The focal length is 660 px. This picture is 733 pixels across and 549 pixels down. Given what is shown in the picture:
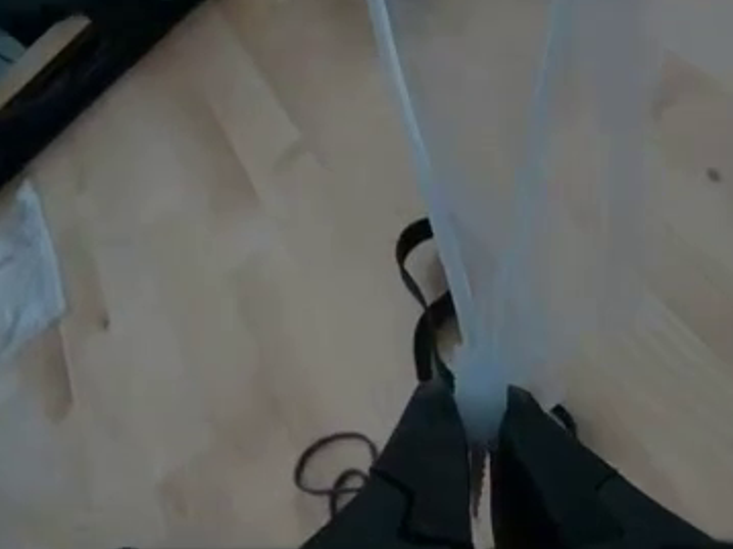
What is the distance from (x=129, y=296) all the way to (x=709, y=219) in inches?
13.68

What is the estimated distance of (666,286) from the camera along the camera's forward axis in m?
0.26

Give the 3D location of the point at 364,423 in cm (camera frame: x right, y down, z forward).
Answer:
(-0.1, 7.0, 30.8)

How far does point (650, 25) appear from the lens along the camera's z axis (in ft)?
1.08

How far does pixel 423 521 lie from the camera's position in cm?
6.2

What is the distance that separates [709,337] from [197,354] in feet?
0.88

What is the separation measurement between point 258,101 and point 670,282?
0.31 metres

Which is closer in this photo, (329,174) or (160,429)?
(160,429)

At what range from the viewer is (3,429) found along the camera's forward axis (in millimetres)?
449

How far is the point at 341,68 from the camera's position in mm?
439

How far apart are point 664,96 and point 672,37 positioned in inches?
1.40

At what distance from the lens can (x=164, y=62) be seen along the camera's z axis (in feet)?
1.84

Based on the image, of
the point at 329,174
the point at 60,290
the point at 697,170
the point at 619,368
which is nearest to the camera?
the point at 619,368

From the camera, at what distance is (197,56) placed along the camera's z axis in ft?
1.76

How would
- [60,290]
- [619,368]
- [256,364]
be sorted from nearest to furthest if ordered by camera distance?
[619,368], [256,364], [60,290]

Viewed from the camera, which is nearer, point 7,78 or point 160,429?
point 160,429

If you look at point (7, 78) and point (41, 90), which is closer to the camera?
point (41, 90)

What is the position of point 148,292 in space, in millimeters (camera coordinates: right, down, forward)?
(-140, 12, 435)

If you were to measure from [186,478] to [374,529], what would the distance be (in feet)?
1.03

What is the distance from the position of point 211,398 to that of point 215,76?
262mm

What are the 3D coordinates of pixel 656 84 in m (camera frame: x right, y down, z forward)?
(0.138, -0.090, 0.312)

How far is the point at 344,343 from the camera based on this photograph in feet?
1.10

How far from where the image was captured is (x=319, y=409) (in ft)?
1.06
